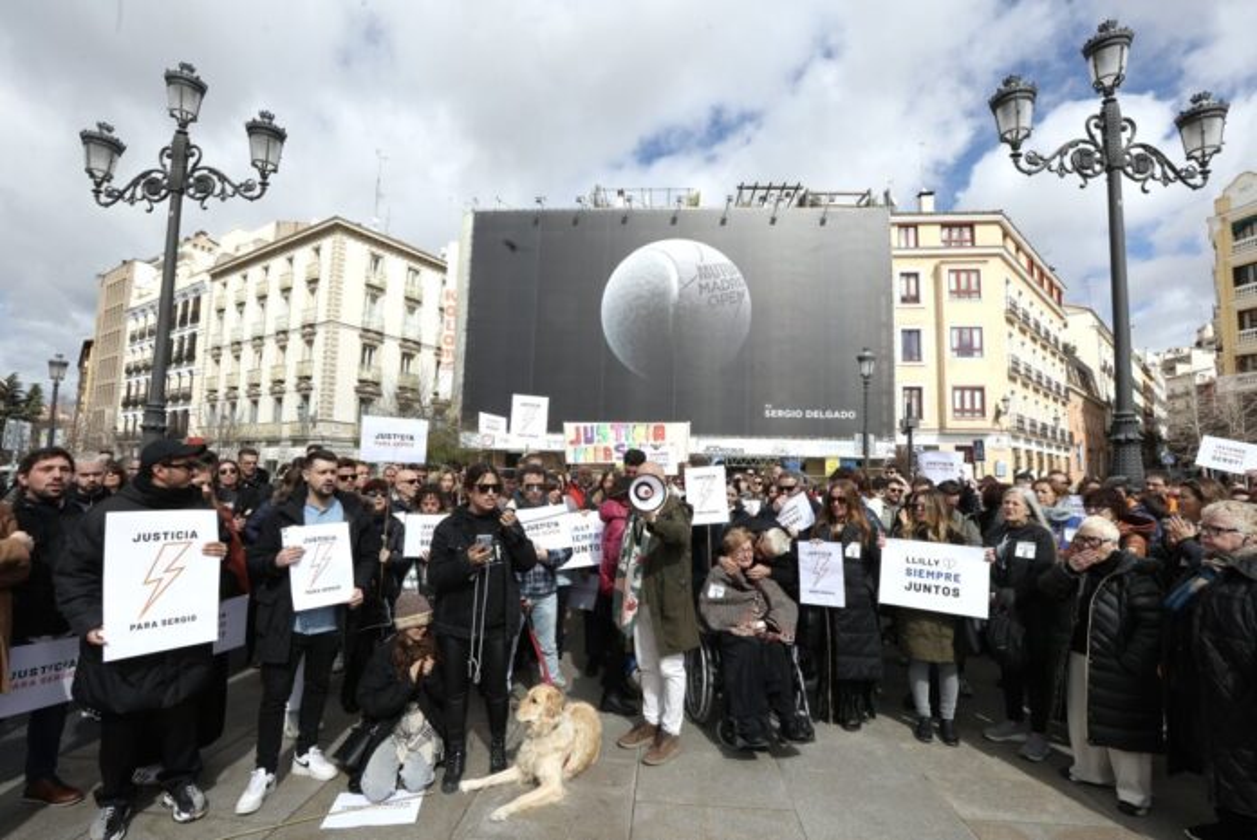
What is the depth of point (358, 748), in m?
3.866
